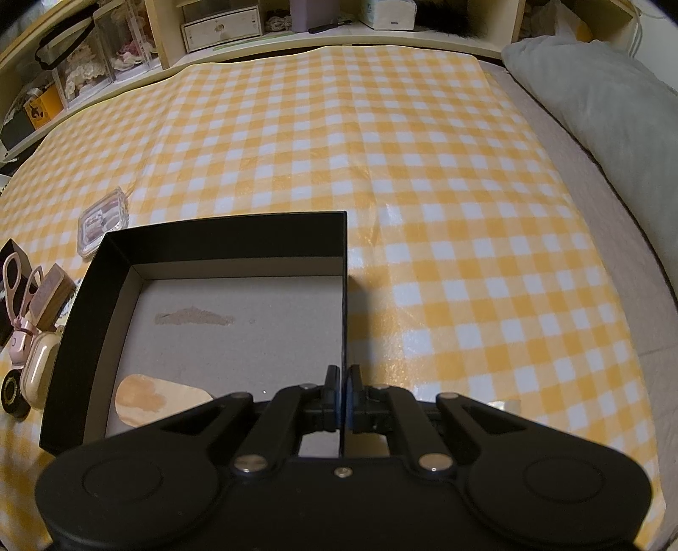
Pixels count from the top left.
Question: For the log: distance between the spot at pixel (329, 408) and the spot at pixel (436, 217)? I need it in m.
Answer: 0.222 m

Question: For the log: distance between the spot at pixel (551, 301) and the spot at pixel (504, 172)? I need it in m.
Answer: 0.161 m

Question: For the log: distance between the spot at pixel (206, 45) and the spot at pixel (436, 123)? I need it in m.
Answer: 0.537 m

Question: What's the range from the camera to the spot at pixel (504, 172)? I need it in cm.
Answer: 30.3 cm

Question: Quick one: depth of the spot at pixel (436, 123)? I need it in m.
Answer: 0.338 m

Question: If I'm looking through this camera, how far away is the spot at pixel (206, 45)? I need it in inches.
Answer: 18.4 in

